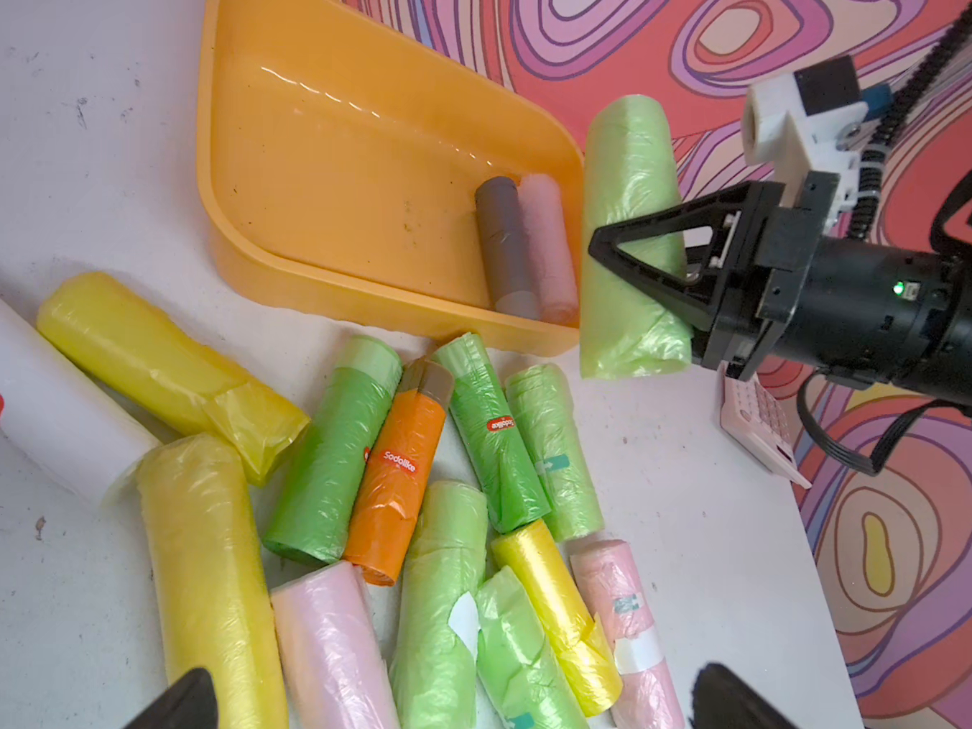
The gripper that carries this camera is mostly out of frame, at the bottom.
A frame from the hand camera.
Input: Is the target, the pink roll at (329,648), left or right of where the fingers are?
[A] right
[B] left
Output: [B]
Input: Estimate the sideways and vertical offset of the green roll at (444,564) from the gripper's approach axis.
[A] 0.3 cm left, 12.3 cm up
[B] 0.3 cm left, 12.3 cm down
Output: [B]
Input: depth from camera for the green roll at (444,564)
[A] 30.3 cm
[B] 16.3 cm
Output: [A]
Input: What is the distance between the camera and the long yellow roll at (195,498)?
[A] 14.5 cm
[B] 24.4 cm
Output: [B]
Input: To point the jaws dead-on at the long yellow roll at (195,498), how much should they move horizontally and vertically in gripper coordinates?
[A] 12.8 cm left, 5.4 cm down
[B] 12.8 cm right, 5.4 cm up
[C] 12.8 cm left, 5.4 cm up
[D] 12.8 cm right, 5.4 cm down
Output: [A]
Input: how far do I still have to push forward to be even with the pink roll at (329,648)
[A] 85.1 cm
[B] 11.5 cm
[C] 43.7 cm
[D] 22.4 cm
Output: [B]
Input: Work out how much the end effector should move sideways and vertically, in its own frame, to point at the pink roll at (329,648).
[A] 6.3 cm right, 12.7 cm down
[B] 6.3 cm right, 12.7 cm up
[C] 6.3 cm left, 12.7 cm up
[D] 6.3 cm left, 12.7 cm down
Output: [D]
